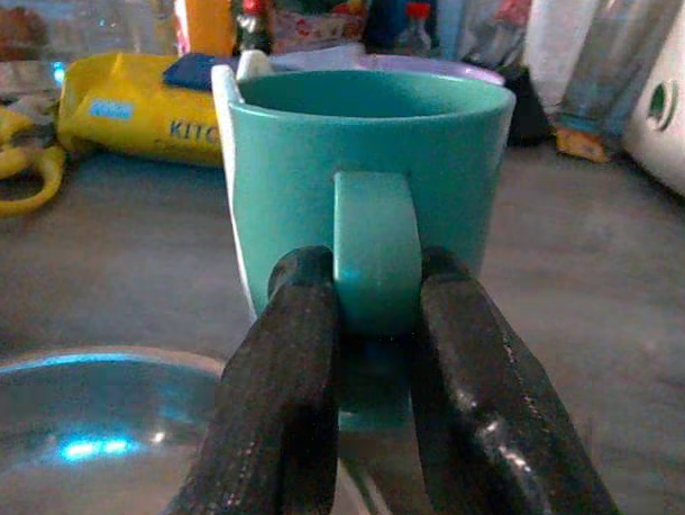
Which one is farther, camera-wise: the point at [118, 97] or the point at [348, 143]?
A) the point at [348, 143]
B) the point at [118, 97]
Answer:
B
Which one is farther, camera-wise: the point at [605, 331] or the point at [85, 133]?
A) the point at [85, 133]
B) the point at [605, 331]
Answer:
A
Which one is farther, camera-wise: the point at [384, 87] or the point at [286, 379]?
A) the point at [384, 87]
B) the point at [286, 379]
Answer:
A
